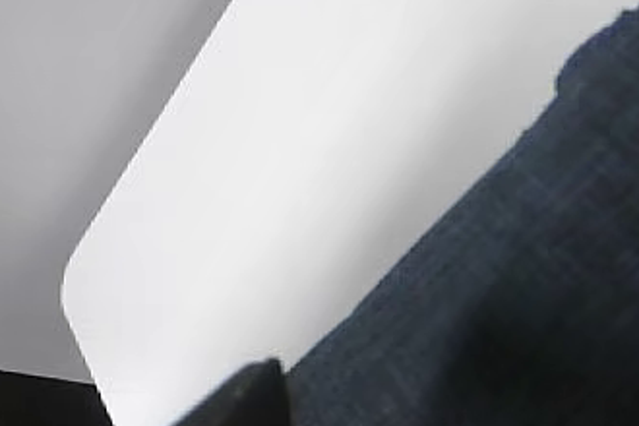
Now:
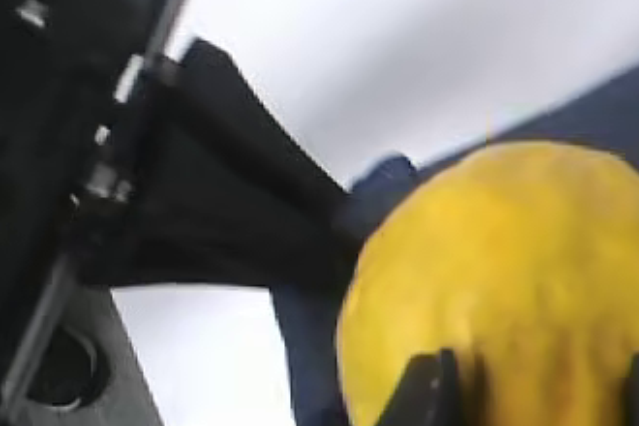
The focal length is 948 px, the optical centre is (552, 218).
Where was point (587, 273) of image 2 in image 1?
moved
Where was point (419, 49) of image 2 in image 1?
[430, 176]
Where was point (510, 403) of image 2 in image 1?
moved
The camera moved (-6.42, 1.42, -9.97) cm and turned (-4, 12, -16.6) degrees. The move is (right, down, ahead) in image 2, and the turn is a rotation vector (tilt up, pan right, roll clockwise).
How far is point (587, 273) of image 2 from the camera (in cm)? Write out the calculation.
Same point in image 1: it moved, so can't triangulate
Estimated depth ≈ 12.0 cm
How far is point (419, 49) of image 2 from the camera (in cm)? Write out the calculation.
Same point in image 1: (430, 176)
Lens distortion: small
Without the rotation = (430, 176) rotated by (4, -12, 16.6) degrees = (249, 42)
Shift in x = 249 - 419 = -170 px
Pixels from centre = 249 - 552 = -303 px
Depth = (focal length · move right - pixels from centre · move ahead) / shift = (948 · (-6.42) - (-303) · (-9.97)) / (-170) = (-6086.16 - 3020.91) / (-170) = -9107.07 / (-170) = 53.6 cm
